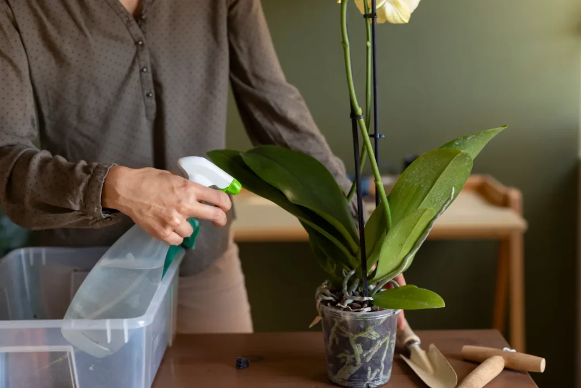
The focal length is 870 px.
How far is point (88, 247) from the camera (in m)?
1.397
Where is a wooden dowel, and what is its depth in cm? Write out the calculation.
Location: (507, 357)
Edges: (462, 350), (544, 366)
Size in pixels = sqrt((544 - 462)^2 + (366 - 350)^2) = 84 px
Actual size: about 11.7 cm
Distance from the camera = focal length * actual size / size in pixels = 870 * 11.7 / 84 = 121.2 cm
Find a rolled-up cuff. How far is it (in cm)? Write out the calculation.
Location: (97, 193)
Edges: (95, 218), (99, 163)
Size in pixels = sqrt((99 - 95)^2 + (218 - 163)^2) = 55 px
Actual size: about 7.4 cm
Distance from the camera = focal length * actual size / size in pixels = 870 * 7.4 / 55 = 117.1 cm
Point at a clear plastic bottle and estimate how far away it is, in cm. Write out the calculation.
Location: (133, 271)
Edges: (75, 345), (215, 165)
Size in pixels = sqrt((215 - 75)^2 + (345 - 165)^2) = 228 px
Actual size: about 31.3 cm
Distance from the camera = focal length * actual size / size in pixels = 870 * 31.3 / 228 = 119.4 cm
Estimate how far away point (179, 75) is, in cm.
146.2
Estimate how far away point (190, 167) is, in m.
1.165
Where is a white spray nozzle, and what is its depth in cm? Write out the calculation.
Location: (208, 174)
Edges: (177, 161), (239, 189)
Size in pixels = sqrt((239 - 177)^2 + (189 - 161)^2) = 68 px
Actual size: about 9.1 cm
Distance from the camera = focal length * actual size / size in pixels = 870 * 9.1 / 68 = 116.4 cm
